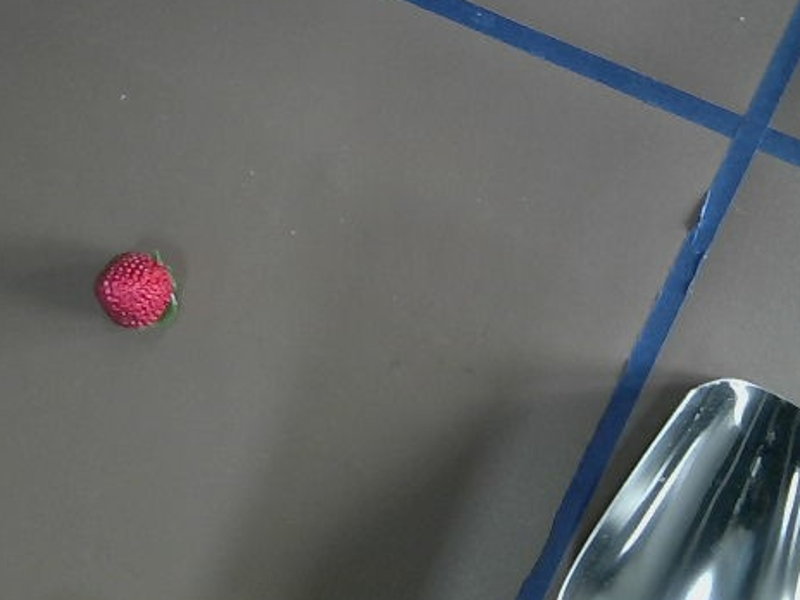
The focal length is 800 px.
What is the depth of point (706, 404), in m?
0.309
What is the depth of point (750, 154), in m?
0.321
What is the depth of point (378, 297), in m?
0.341
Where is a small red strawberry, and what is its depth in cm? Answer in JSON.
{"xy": [133, 287], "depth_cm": 32.8}
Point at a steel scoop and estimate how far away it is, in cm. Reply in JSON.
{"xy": [707, 575], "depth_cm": 29.7}
